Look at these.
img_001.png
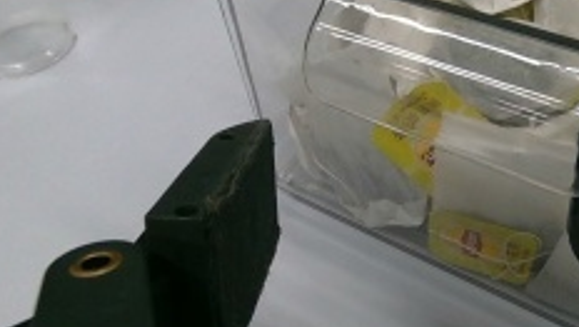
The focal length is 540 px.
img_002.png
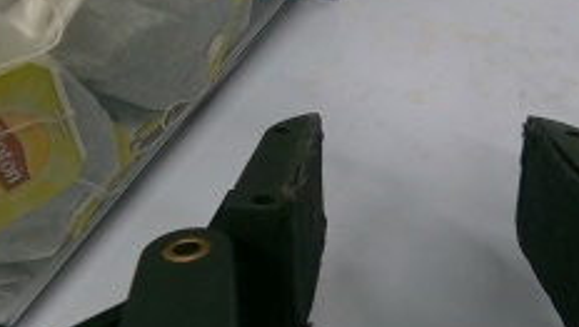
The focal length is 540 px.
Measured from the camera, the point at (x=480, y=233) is 11.5 cm away.
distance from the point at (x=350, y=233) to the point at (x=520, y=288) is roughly 3.8 cm
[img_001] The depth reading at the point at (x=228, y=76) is 26.0 cm.
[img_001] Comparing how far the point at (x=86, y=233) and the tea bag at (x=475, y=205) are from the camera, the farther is the point at (x=86, y=233).
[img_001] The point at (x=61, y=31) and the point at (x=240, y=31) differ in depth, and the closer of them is the point at (x=240, y=31).
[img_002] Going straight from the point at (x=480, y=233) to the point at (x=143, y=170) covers 8.1 cm.
